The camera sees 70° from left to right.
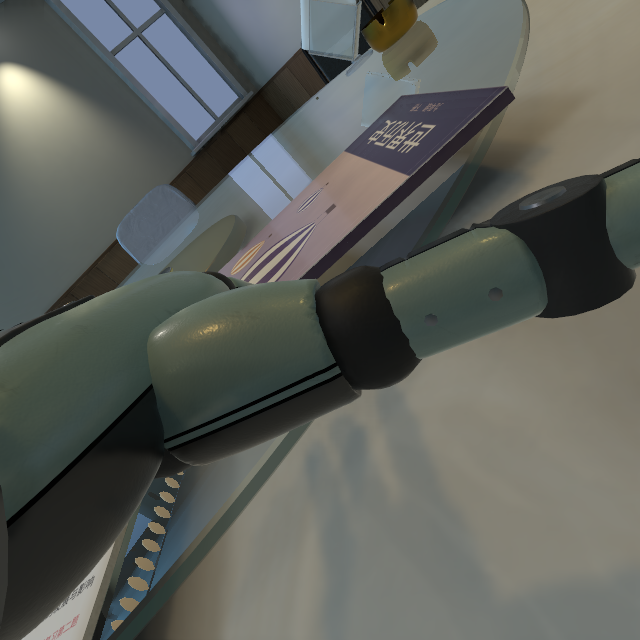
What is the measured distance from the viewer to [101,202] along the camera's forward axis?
3.839 m

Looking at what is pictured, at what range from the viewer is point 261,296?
0.266 feet

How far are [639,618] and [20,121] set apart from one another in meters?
4.482

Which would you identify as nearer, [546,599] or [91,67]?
[546,599]

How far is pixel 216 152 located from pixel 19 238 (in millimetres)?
1836

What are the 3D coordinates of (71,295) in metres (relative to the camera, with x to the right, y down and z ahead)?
(-2.026, -0.200, 3.721)

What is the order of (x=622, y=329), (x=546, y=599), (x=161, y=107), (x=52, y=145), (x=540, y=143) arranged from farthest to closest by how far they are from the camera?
(x=161, y=107) > (x=52, y=145) > (x=540, y=143) > (x=622, y=329) > (x=546, y=599)

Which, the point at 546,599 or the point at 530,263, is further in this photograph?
the point at 546,599

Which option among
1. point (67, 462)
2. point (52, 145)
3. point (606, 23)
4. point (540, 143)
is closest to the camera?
point (67, 462)

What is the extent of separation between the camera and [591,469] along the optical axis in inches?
5.59

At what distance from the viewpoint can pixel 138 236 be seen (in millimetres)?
2233

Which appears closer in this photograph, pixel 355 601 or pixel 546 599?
pixel 546 599

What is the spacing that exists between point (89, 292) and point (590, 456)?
13.666 feet

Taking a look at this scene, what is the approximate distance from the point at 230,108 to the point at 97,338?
4826mm

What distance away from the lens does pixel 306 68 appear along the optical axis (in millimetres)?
3954

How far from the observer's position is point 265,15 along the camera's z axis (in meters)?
3.761

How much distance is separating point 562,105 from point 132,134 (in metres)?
4.320

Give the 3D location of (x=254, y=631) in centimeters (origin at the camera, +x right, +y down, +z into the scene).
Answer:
(-2.7, 13.1, 19.1)

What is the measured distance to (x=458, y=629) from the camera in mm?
138

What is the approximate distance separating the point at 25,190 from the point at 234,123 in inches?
75.83

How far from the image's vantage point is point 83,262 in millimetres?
3774

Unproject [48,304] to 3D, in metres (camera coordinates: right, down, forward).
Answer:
(-2.170, -0.124, 3.648)

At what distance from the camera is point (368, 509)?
0.633ft
